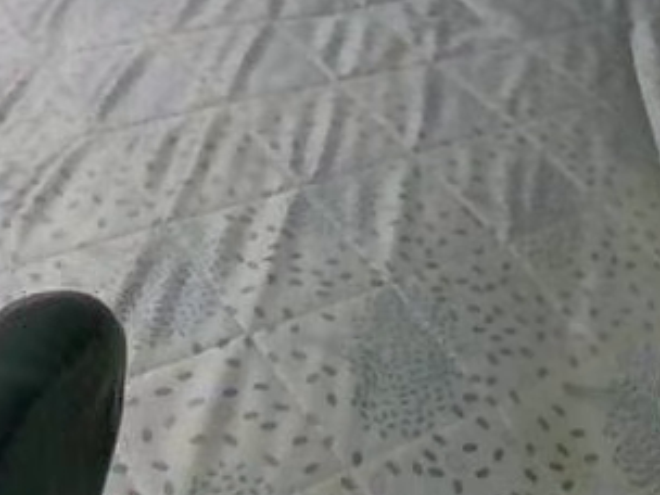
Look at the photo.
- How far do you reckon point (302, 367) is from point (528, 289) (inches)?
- Around 6.6in, point to point.
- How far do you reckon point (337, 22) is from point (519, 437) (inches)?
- Around 16.2in, point to point.
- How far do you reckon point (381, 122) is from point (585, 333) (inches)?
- Around 8.8in, point to point.
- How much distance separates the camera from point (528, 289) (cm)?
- Maybe 56.9cm.
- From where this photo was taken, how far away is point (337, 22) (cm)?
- The depth is 75.5cm.
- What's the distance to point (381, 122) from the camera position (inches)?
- 26.3in.
